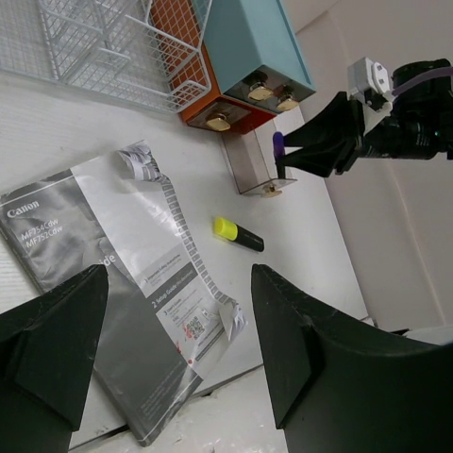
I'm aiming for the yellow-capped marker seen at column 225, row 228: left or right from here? right
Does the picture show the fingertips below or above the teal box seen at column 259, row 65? below
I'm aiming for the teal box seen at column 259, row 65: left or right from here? right
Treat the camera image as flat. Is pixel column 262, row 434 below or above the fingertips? below
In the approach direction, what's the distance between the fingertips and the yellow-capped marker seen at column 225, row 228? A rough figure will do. 24 centimetres
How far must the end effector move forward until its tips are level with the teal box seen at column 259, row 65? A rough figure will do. 37 centimetres
